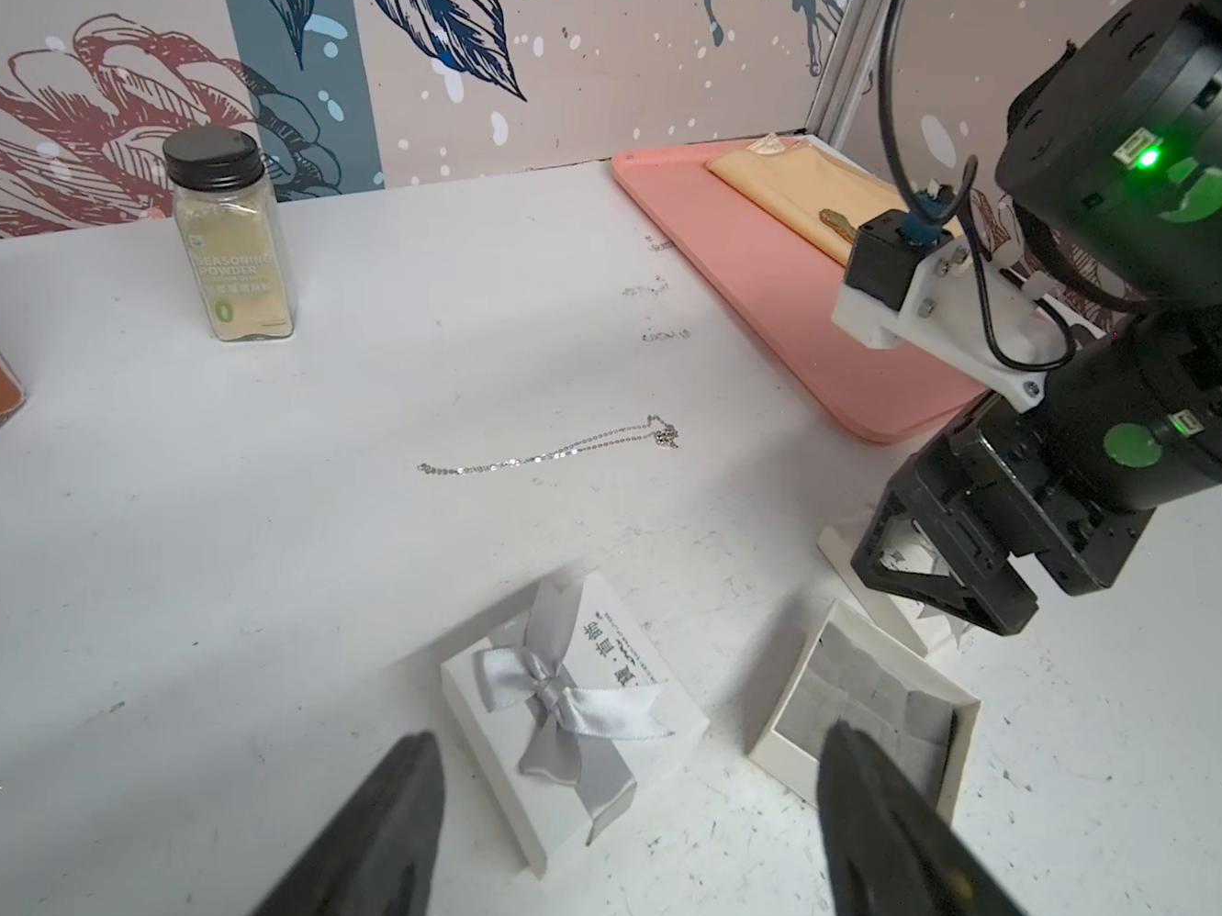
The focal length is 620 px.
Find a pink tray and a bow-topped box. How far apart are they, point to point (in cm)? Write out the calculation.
Pink tray: at (770, 269), depth ~ 53.2 cm
Bow-topped box: at (574, 709), depth ~ 22.5 cm
Offset across the image ~ 25.7 cm
Depth offset = 53.2 - 22.5 = 30.7 cm
Distance = sqrt(offset across the image**2 + depth offset**2) = sqrt(25.7**2 + 30.7**2) = 40.0 cm
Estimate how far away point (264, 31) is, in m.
0.441
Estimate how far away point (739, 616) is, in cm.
31.1
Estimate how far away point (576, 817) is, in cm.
20.8
